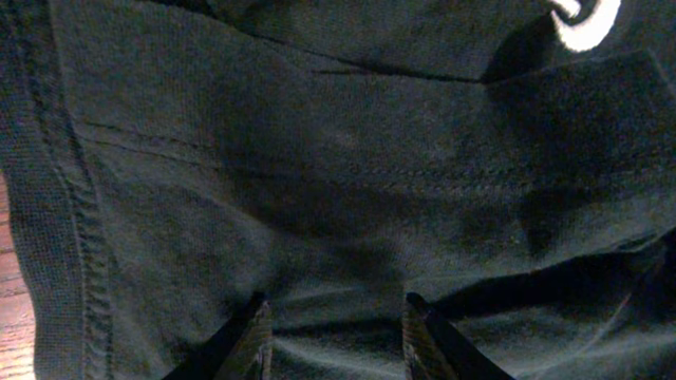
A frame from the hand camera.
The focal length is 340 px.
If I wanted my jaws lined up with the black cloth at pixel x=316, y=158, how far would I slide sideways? 0.005m left
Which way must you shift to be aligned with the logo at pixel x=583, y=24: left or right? right
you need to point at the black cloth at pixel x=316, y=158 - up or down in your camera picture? up
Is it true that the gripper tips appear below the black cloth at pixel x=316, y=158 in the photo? yes
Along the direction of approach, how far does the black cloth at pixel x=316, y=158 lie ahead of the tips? about 0.013m
